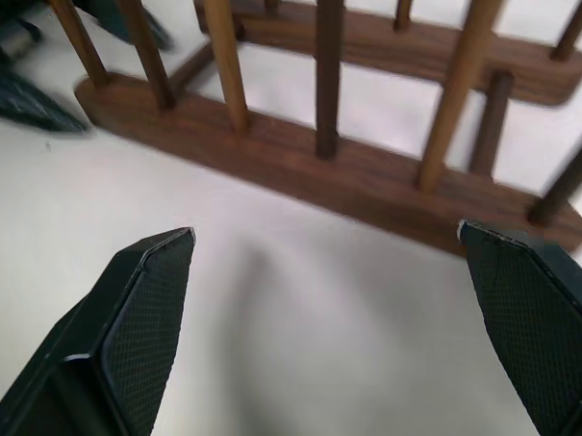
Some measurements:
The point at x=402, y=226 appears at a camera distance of 13.8 centimetres.
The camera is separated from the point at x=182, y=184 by 16.7 centimetres.
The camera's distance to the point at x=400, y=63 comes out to 20.1 centimetres.
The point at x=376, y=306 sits 12.7 centimetres from the camera.
